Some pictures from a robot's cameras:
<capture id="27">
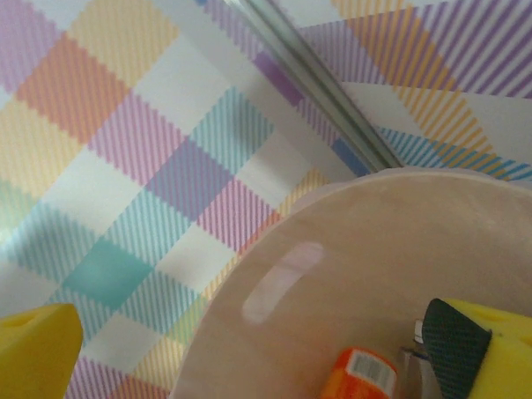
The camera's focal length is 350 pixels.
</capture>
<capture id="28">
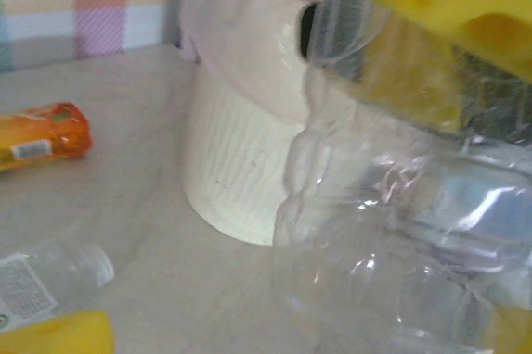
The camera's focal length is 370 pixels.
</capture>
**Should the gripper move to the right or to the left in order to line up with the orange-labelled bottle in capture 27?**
right

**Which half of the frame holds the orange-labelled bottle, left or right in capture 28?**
left

